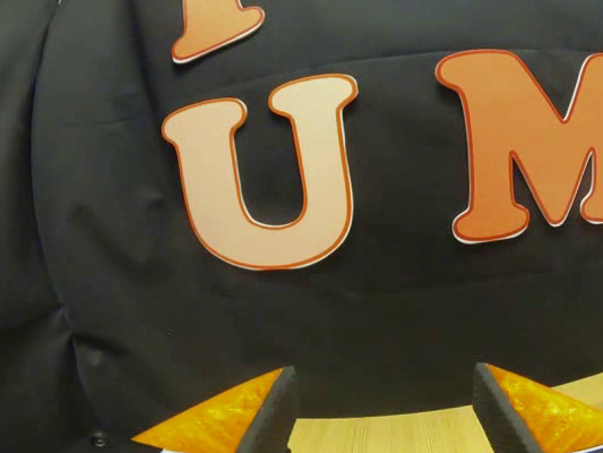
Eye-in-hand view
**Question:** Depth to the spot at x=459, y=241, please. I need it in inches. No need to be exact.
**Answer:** The camera is 18 inches from the spot at x=459, y=241.

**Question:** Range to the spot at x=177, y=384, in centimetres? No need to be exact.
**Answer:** 59 centimetres.

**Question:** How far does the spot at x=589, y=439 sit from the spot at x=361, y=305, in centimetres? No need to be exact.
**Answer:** Approximately 46 centimetres.

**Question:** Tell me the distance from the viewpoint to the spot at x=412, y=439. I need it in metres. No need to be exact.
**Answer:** The depth is 0.47 metres.

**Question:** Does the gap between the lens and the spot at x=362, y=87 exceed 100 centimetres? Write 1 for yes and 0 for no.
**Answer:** 0

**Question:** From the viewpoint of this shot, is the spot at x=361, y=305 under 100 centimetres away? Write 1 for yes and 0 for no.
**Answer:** 1

